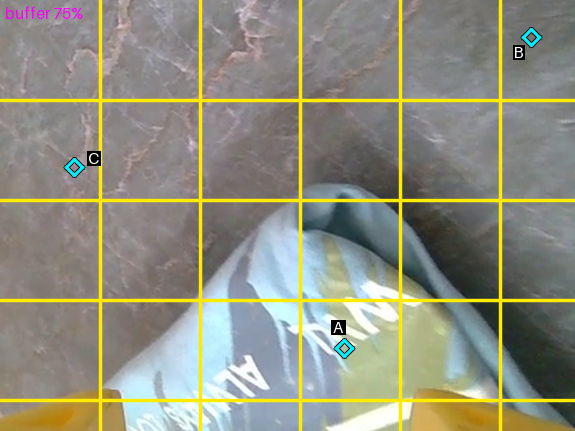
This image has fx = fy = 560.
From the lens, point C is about 23.1 centimetres away.
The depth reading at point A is 14.7 centimetres.
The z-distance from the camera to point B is 10.7 centimetres.
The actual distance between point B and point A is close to 8.6 centimetres.
